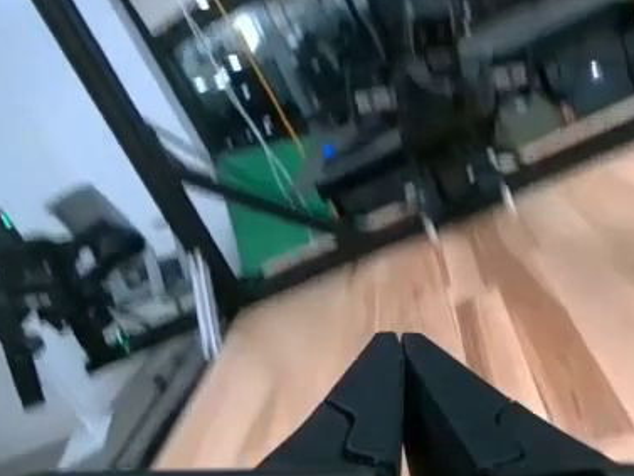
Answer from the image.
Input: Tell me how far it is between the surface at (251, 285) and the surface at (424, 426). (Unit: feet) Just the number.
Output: 2.5
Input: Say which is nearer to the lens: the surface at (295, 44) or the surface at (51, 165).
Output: surface at (51, 165)
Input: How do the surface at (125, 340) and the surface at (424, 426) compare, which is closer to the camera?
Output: surface at (424, 426)
